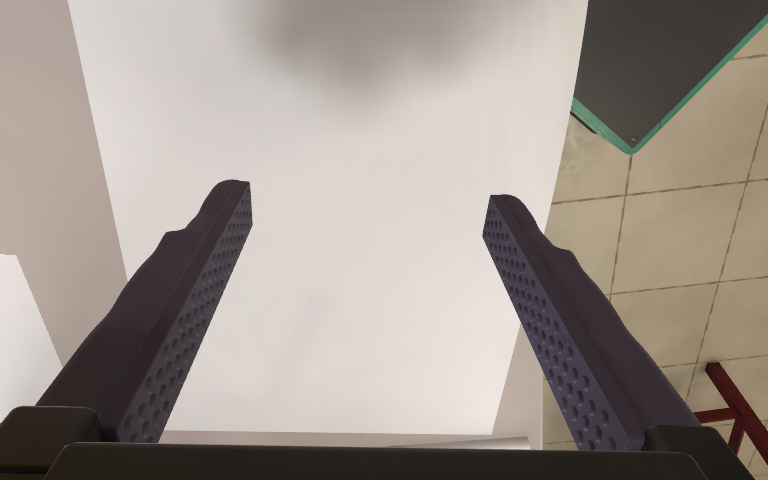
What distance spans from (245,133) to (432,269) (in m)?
0.17

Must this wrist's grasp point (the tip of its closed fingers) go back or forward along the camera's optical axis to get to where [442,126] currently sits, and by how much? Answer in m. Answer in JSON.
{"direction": "forward", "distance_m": 0.161}

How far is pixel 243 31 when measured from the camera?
29.5cm

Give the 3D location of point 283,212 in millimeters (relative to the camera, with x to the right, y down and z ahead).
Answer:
(-74, -20, 354)

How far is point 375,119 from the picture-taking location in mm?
324

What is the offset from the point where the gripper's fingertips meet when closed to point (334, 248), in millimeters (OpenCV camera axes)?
(-33, 17, 203)

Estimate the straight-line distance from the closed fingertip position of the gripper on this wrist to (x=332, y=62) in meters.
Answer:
0.17

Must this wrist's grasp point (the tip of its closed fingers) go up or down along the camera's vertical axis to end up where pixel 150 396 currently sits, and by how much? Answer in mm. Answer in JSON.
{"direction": "down", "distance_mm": 38}

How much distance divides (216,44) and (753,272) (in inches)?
60.18

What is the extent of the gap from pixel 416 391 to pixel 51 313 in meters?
0.31

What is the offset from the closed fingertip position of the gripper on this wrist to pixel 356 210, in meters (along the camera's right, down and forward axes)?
(-0.016, -0.011, 0.188)

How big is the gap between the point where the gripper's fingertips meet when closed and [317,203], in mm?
190

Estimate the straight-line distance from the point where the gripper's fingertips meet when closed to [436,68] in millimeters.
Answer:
178

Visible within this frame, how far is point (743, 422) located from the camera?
4.330 feet

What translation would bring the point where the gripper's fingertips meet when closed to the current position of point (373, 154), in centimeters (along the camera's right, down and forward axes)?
(-0.3, -4.9, 16.8)

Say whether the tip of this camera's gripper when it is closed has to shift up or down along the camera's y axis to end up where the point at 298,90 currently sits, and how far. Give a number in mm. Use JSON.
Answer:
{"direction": "up", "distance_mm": 86}

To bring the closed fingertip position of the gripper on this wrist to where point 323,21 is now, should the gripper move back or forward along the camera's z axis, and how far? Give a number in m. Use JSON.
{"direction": "forward", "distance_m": 0.126}

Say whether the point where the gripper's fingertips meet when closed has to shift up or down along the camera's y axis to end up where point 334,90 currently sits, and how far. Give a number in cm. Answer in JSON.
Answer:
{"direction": "up", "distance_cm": 8.7}

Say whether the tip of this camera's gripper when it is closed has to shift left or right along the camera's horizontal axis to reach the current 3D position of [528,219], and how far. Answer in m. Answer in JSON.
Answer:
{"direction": "right", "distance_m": 0.049}

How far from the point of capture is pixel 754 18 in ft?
2.56
